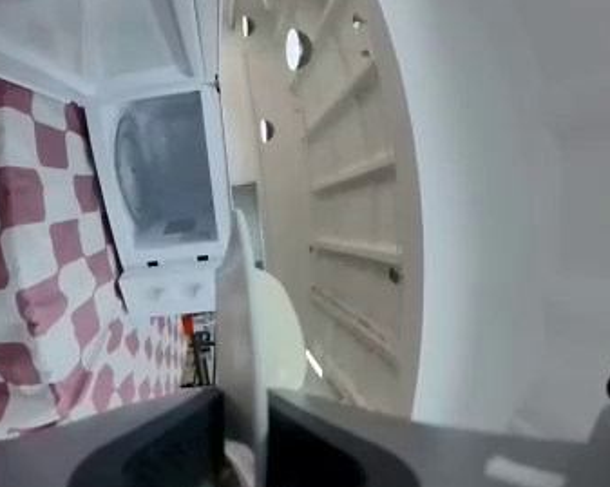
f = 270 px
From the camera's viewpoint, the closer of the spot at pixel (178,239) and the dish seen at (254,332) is the dish seen at (254,332).
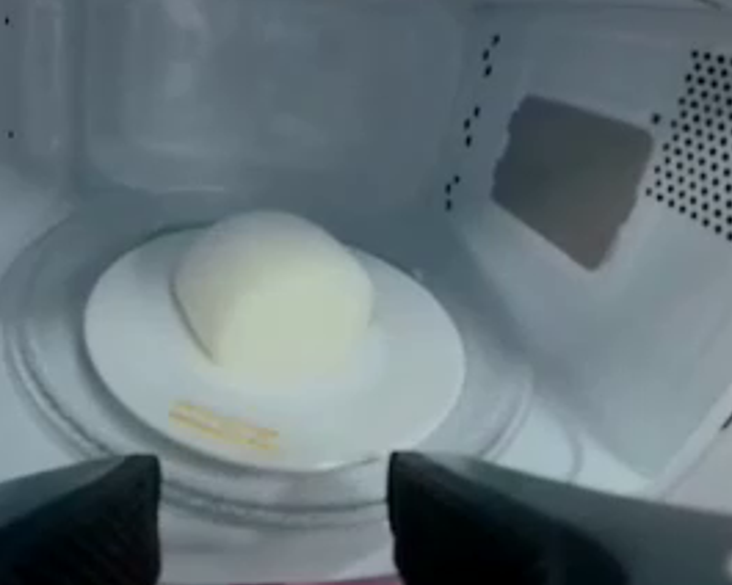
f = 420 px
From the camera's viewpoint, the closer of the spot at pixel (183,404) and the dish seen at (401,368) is the spot at pixel (183,404).
